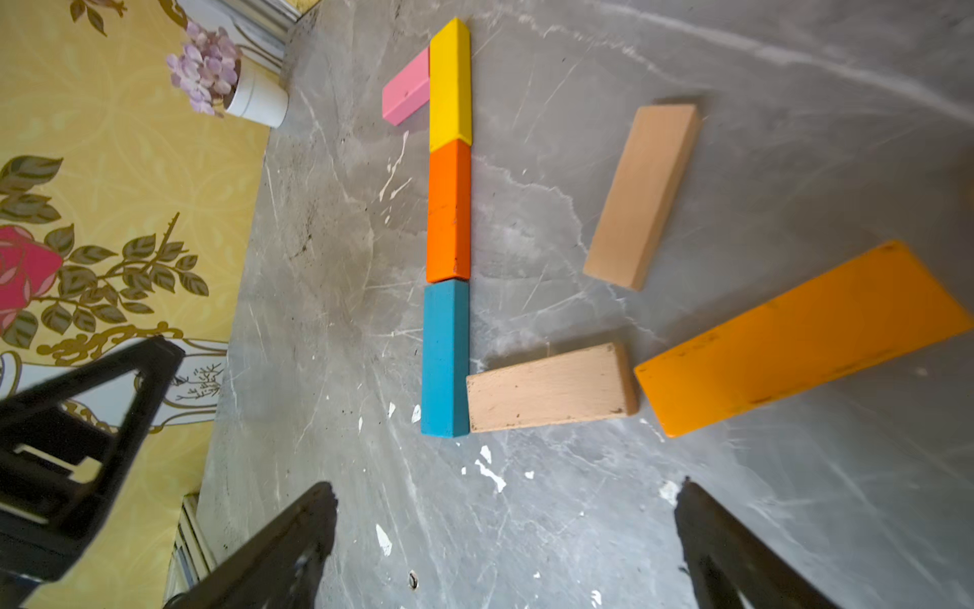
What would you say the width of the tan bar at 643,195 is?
0.028 m
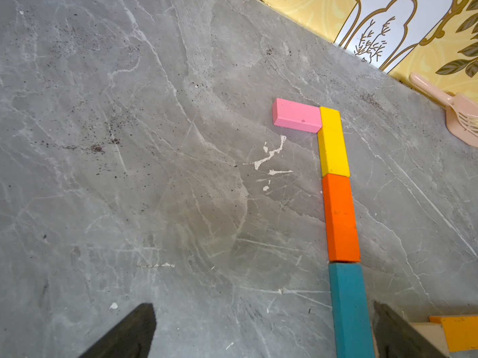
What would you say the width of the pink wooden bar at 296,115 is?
0.032 m
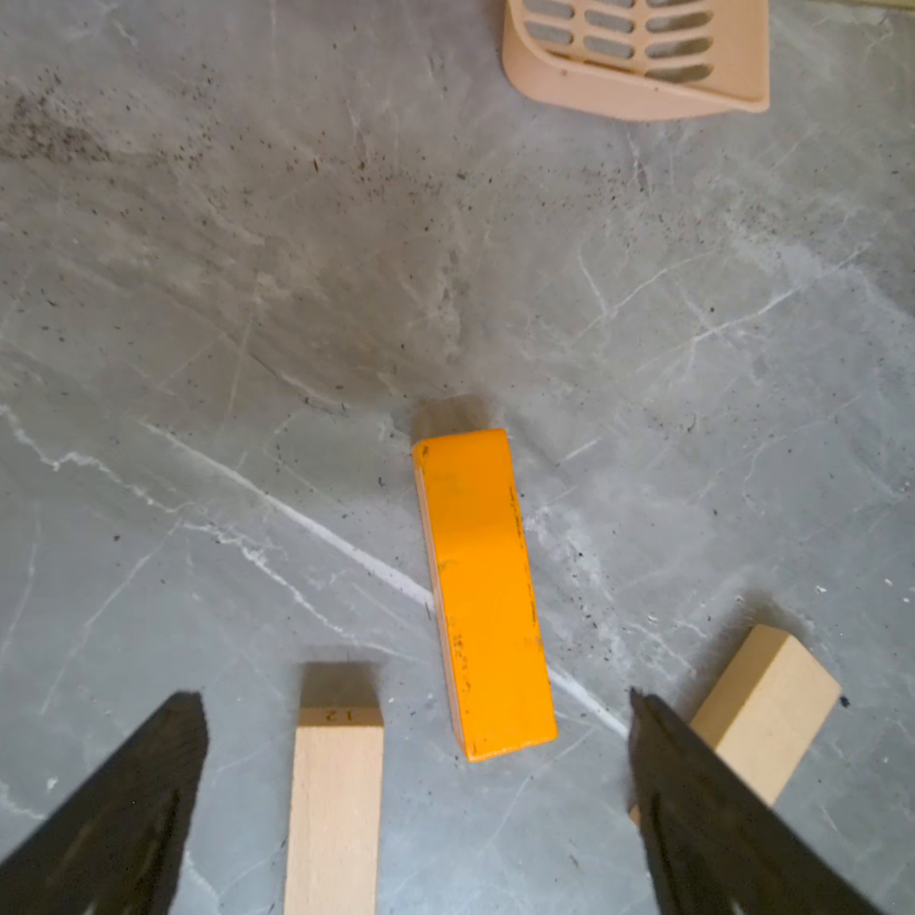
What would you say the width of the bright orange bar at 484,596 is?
0.030 m
